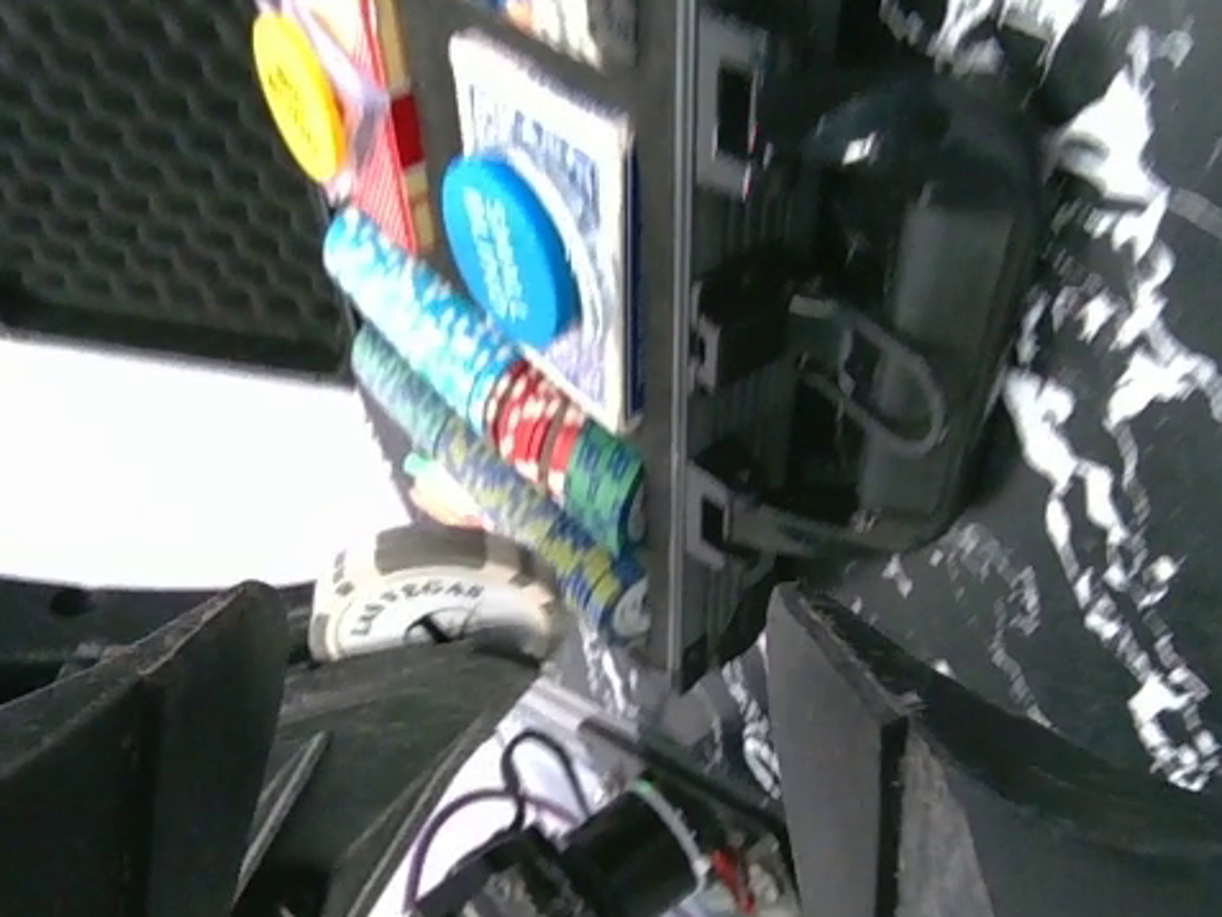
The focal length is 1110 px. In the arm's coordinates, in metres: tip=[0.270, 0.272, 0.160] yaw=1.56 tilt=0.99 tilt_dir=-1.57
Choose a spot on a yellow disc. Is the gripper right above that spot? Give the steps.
Yellow disc: pixel (301, 98)
Spot straight below the gripper: (1189, 229)
Error right in the image: about -0.225 m
Error up in the image: about -0.062 m (as if seen from straight overhead; perspective puts the point's pixel above the landing spot)
Image right, in the arm's axes = (cos(yaw), sin(yaw)) = (cos(1.56), sin(1.56)) = (0.011, 1.000)
Image up, in the arm's axes = (-sin(yaw), cos(yaw)) = (-1.000, 0.011)
Move = error right * image right + error up * image up = -0.225 * (0.011, 1.000) + (-0.062) * (-1.000, 0.011) = (0.060, -0.226) m
Target = tip + move = (0.270, 0.272) + (0.060, -0.226) = (0.330, 0.046) m
Distance to move = sqrt(0.060^2 + (-0.226)^2) = 0.234 m
Lined up (within 0.02 m)? 0.234 >= 0.02, so no
